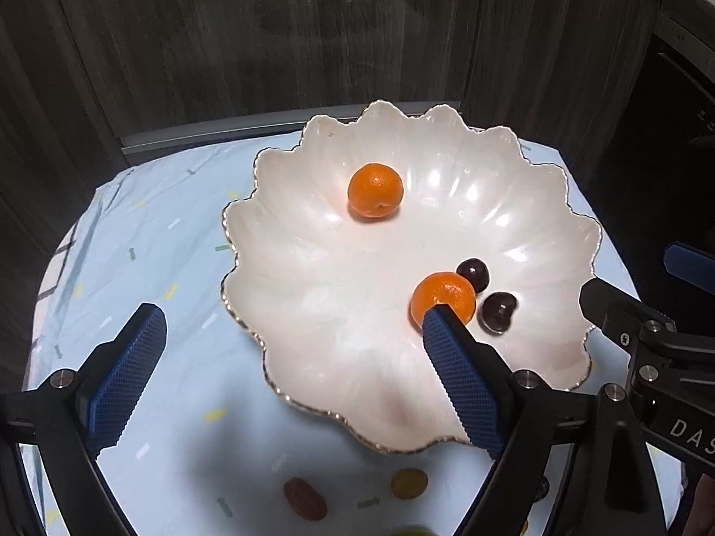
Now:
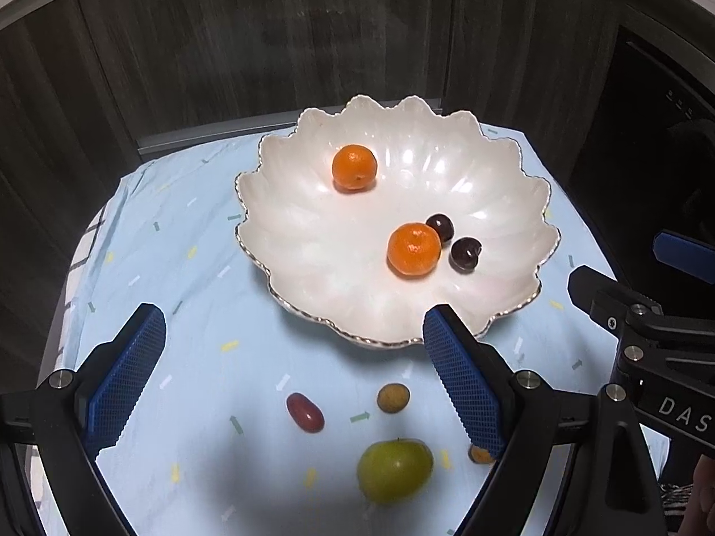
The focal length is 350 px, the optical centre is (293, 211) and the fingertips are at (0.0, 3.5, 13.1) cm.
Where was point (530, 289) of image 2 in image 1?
[580, 368]
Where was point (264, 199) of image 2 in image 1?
[259, 233]
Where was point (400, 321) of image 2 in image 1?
[425, 404]
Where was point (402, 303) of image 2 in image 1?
[427, 373]
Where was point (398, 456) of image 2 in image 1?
out of view
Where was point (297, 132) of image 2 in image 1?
[302, 146]
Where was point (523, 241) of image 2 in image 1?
[568, 293]
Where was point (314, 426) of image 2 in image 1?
[316, 515]
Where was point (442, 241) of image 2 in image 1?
[477, 293]
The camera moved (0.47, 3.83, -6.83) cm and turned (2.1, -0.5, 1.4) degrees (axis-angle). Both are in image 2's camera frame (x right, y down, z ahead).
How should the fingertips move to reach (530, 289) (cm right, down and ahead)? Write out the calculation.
Match in image 1: (580, 368)
Lens distortion: too large to triangulate
Estimated depth: about 20.4 cm
Right of the camera: about 17.0 cm
Down from the camera: about 5.6 cm
Offset = (right, down, depth) - fingertips = (17.0, 5.6, 20.4) - (0.0, 3.5, 13.1) = (17.0, 2.1, 7.3) cm
Between the fingers? no
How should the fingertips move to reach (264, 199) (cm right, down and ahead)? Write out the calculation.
Match in image 1: (259, 233)
Lens distortion: small
Without the rotation = (259, 233) rotated by (-2.1, 0.5, -1.4) degrees = (263, 247)
Shift in y = 247 - 199 = 48 px
Pixels from centre = 247 - 211 = 36 px
Depth = (focal length * move down - pixels from centre * move ahead) / shift = (350 * 3.83 - 36 * (-6.83)) / 48 = (1340.5 - (-245.88)) / 48 = 1586.38 / 48 = 33.0 cm
Right of the camera = (x - centre x) * depth / focal length = (264 - 293) * 33.0 / 350 = -2.7 cm
Down from the camera = (y - centre y) * depth / focal length = (199 - 211) * 33.0 / 350 = -1.1 cm
Offset = (right, down, depth) - fingertips = (-2.7, -1.1, 33.0) - (0.0, 3.5, 13.1) = (-2.7, -4.6, 19.9) cm
Between the fingers? no
